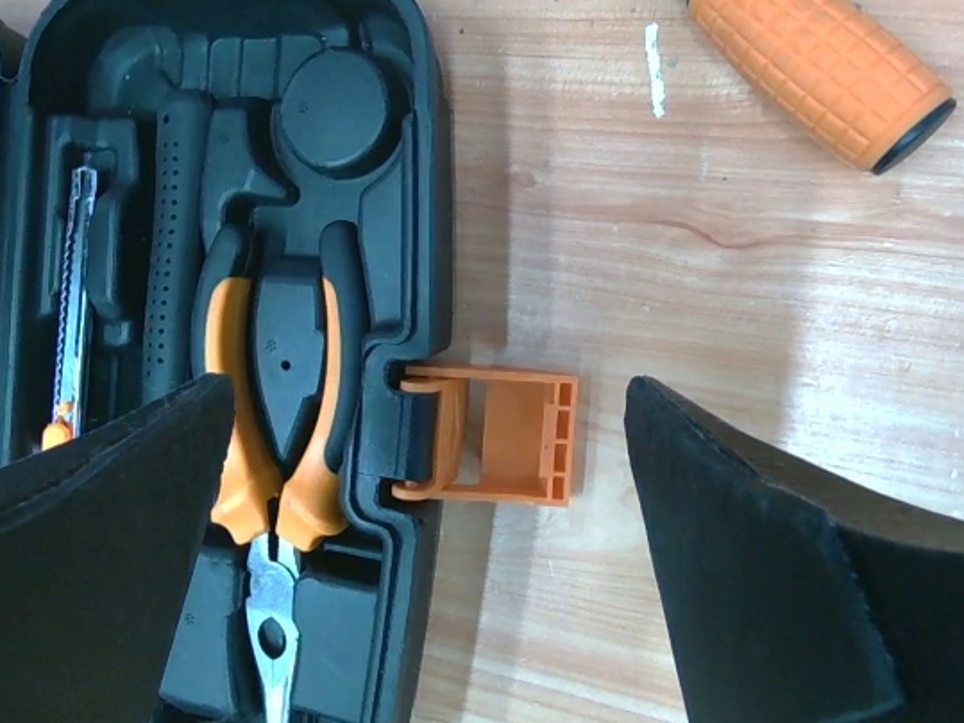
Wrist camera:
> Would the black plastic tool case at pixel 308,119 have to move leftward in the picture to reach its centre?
no
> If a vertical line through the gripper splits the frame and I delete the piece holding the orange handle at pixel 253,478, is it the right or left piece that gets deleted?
left
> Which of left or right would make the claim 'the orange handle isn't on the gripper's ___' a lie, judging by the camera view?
left
